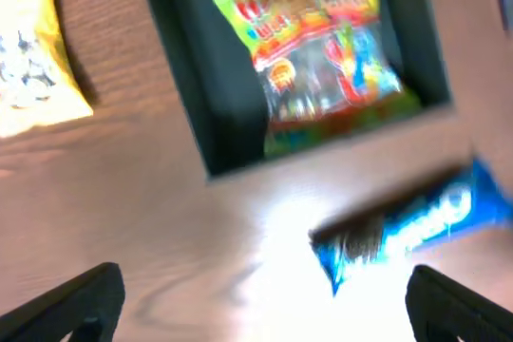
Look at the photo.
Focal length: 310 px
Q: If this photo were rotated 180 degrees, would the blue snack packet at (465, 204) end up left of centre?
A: yes
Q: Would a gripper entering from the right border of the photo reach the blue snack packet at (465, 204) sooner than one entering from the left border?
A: yes
